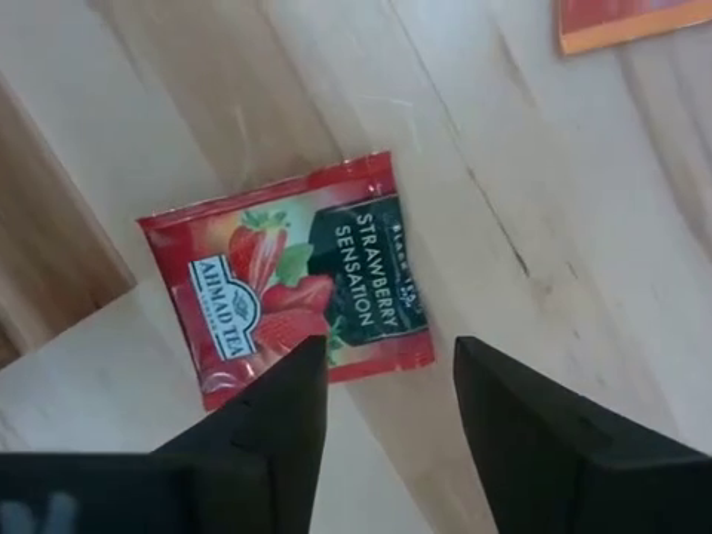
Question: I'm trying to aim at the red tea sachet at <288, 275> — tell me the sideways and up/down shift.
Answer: 29 mm left / 4 mm up

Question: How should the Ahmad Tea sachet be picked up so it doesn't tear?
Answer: Pinch it gently by the edges

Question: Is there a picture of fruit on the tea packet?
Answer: Yes, strawberries are pictured on it.

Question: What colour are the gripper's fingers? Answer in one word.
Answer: Black

